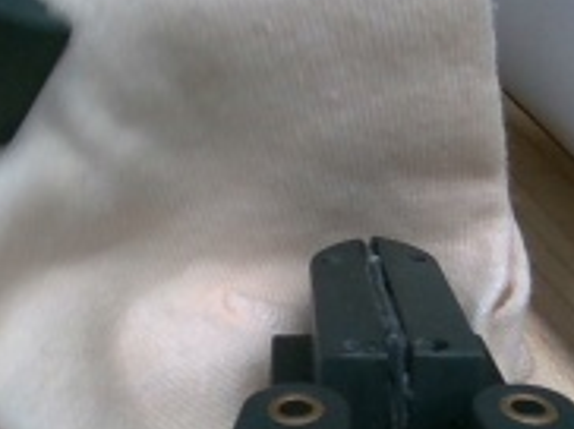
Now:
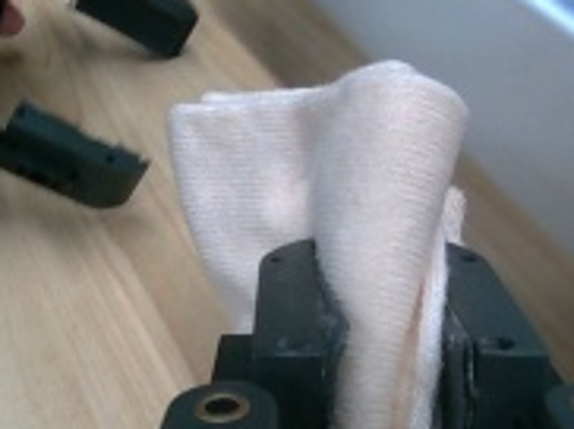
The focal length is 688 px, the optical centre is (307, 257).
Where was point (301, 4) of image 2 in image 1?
out of view
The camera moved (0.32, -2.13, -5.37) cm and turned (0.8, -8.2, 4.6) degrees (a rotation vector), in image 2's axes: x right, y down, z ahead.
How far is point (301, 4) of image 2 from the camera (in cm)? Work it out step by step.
In image 1: out of view, so can't triangulate
Depth by eye ≈ 26.3 cm
